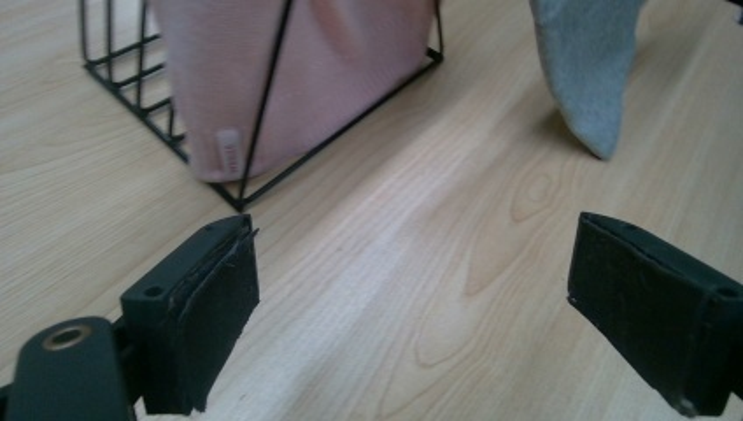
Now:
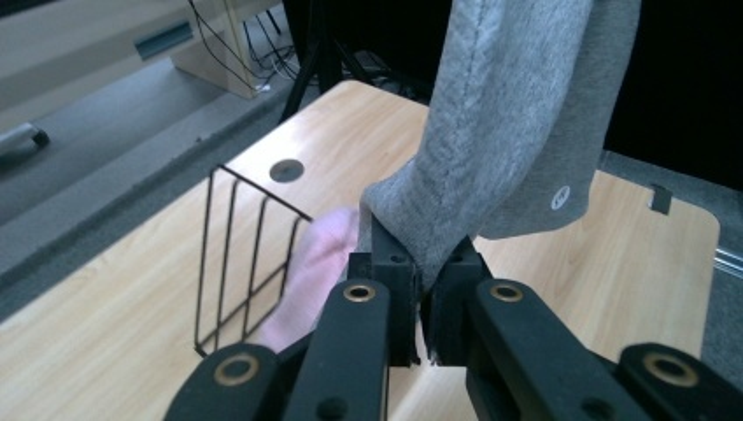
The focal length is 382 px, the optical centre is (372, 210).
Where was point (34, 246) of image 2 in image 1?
out of view
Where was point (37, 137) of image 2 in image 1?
out of view
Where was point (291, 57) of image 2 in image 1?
out of view
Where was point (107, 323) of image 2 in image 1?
out of view
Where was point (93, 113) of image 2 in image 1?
out of view
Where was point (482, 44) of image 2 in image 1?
out of view
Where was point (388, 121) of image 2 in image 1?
out of view
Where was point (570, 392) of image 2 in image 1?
on the gripper
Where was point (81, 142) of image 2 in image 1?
out of view
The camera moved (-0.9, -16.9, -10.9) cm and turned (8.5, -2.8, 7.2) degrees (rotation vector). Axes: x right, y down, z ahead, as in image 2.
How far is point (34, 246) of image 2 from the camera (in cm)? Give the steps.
Same point in image 1: out of view, so can't triangulate
Depth: about 120.1 cm
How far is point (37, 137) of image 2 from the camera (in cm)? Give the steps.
Same point in image 1: out of view, so can't triangulate
Depth: about 150.8 cm
